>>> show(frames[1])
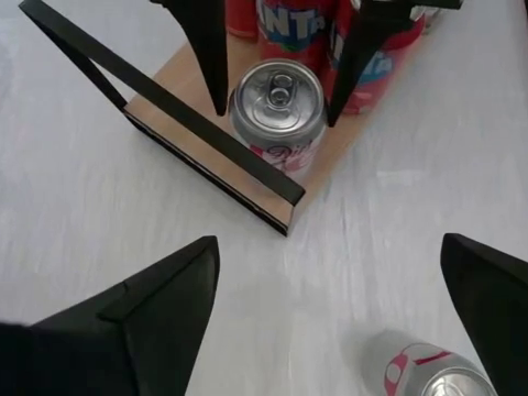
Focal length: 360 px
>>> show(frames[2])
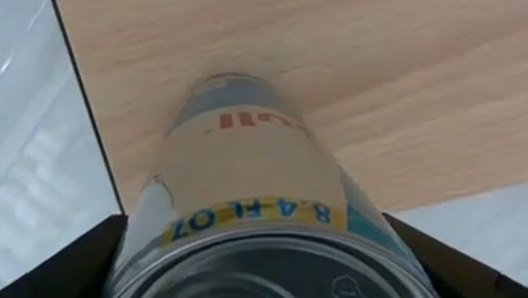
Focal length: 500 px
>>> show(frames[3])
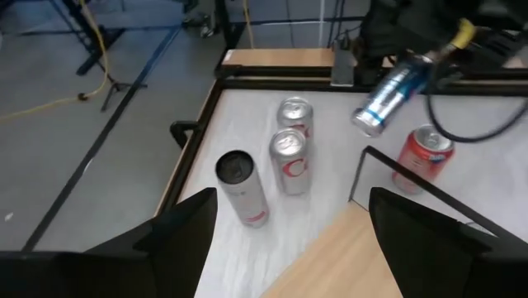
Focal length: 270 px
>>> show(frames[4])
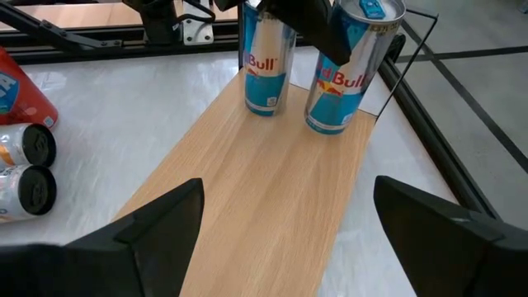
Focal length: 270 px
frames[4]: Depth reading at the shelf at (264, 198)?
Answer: I'd estimate 27.1 cm.
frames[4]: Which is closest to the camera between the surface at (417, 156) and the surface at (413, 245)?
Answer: That would be the surface at (413, 245).
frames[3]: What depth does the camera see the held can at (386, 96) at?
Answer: Estimated at 37.7 cm.
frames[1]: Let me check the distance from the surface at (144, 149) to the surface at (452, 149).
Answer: About 33.9 cm, straight-line.
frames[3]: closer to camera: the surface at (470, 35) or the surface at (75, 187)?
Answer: Closer: the surface at (470, 35)
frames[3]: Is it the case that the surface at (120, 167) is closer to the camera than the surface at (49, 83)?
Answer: Yes
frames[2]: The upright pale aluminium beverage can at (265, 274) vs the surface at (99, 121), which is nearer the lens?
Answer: The upright pale aluminium beverage can at (265, 274).
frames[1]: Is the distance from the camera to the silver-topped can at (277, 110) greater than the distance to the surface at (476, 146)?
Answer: No
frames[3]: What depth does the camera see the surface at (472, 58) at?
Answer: About 31.7 cm.
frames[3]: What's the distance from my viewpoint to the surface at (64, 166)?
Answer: The camera is 181.7 cm from the surface at (64, 166).
